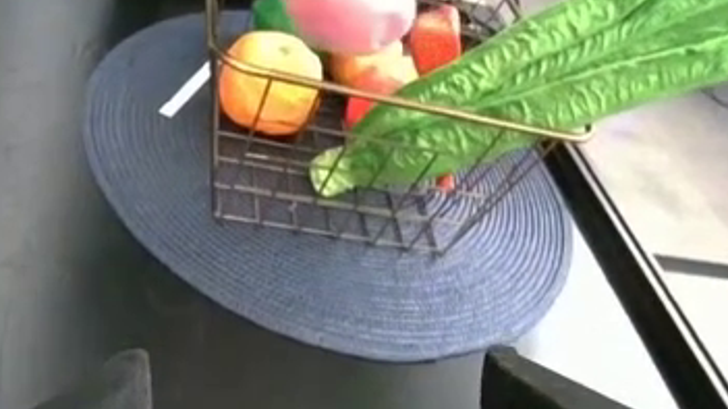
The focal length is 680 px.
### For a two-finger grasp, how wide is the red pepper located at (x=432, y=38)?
Around 29 millimetres

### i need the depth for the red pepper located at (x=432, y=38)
Around 389 millimetres

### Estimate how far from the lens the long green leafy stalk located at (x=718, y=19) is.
Around 295 millimetres

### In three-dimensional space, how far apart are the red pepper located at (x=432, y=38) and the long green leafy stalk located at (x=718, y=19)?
Around 142 millimetres

